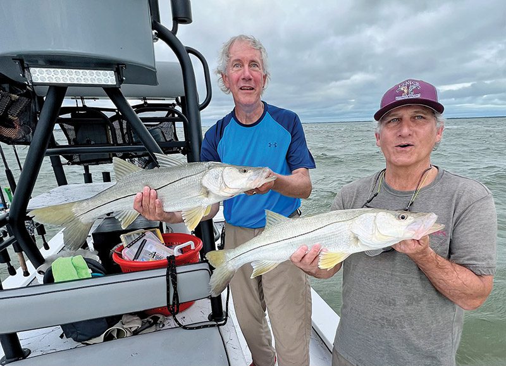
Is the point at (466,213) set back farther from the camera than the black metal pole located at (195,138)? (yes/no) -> No.
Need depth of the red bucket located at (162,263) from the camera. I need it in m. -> 1.466 metres.
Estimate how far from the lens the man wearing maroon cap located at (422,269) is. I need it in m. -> 0.959 metres.
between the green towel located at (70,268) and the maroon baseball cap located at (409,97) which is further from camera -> The green towel.
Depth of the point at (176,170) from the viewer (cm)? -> 127.0 centimetres.
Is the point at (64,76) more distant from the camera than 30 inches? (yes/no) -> Yes.
